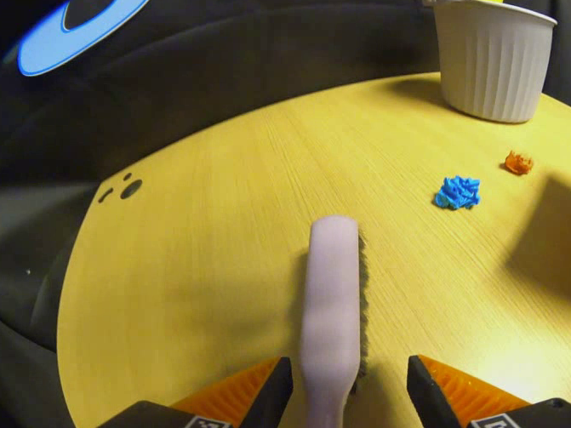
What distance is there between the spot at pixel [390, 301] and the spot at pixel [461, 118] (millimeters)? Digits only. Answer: 352
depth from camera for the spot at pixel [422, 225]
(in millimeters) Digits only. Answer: 227
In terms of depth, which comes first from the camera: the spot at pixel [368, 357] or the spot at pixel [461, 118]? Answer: spot at pixel [368, 357]
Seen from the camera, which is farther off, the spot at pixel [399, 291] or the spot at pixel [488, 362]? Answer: spot at pixel [399, 291]
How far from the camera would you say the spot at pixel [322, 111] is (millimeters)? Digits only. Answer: 440
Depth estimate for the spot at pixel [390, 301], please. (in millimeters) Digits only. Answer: 187
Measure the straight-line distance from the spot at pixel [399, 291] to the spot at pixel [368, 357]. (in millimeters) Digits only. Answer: 64
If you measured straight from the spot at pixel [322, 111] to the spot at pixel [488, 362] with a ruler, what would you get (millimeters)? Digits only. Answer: 459
